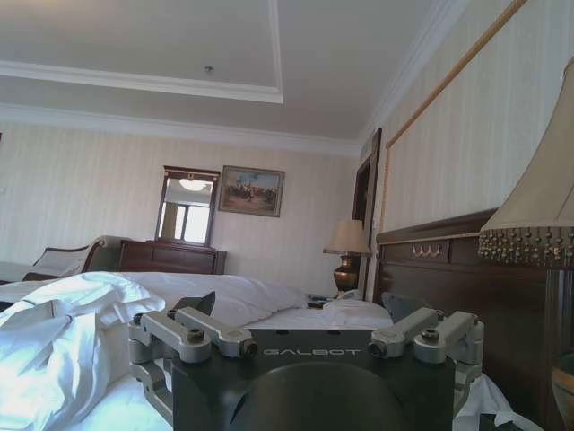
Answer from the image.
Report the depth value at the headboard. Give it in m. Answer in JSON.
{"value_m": 1.67}

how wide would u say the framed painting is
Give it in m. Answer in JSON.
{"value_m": 0.76}

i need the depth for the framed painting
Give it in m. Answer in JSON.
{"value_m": 4.44}

